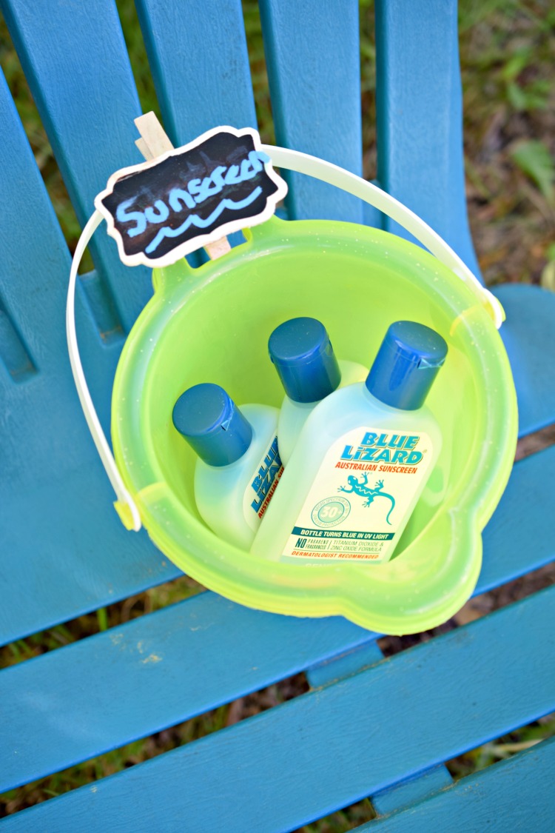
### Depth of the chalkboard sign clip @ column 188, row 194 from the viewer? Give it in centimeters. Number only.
51.4

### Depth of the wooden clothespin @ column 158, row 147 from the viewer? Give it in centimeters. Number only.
51.3

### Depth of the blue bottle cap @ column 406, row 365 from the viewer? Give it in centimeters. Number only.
50.1

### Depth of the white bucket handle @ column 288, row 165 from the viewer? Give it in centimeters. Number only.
53.2

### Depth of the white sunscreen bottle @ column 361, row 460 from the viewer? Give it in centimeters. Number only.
53.5

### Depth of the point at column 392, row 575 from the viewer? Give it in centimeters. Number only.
49.1

